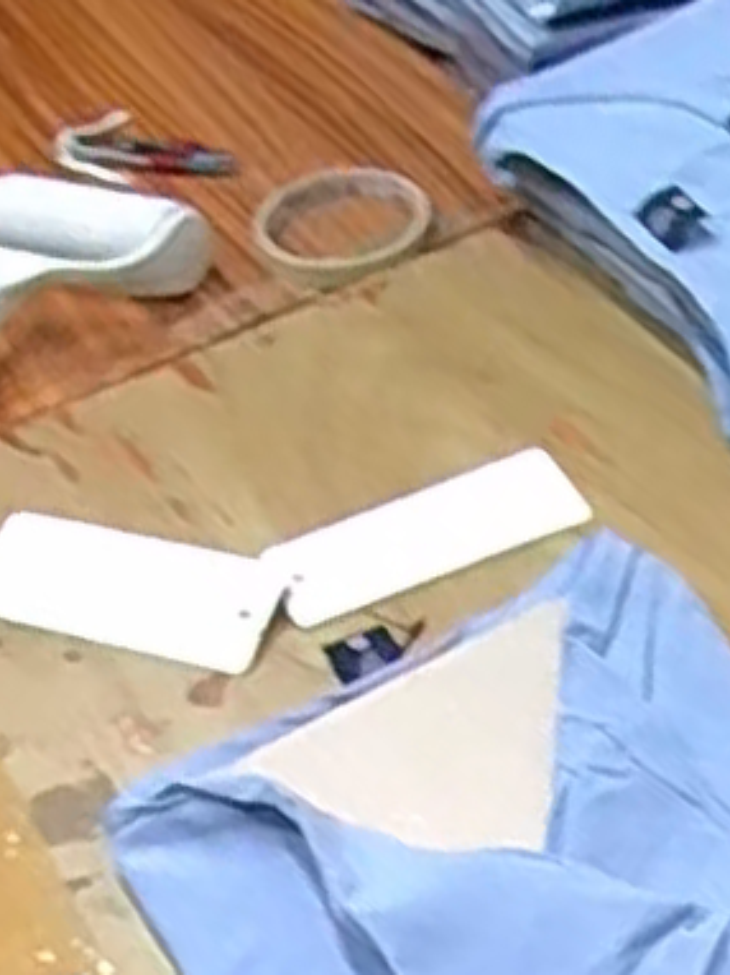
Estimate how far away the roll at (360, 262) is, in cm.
78.1
